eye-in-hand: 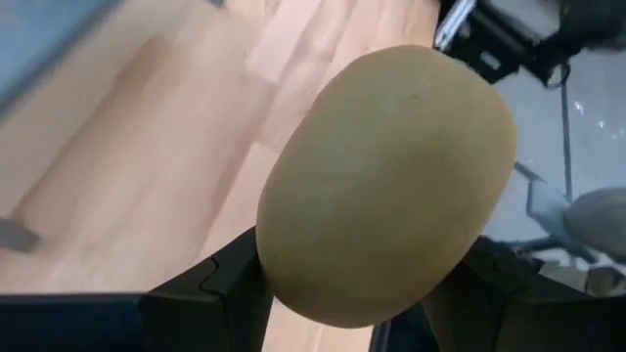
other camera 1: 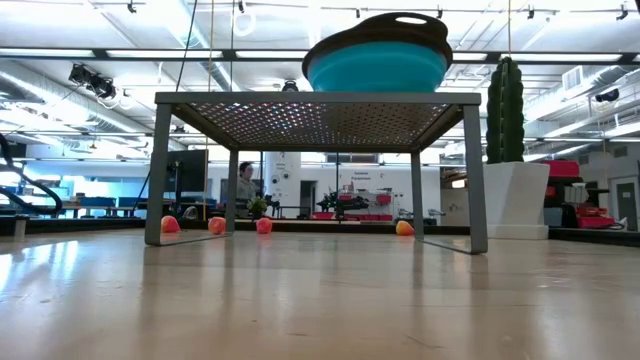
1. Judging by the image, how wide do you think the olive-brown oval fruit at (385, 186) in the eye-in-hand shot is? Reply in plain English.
Edge to edge, the olive-brown oval fruit at (385, 186) in the eye-in-hand shot spans 5 cm.
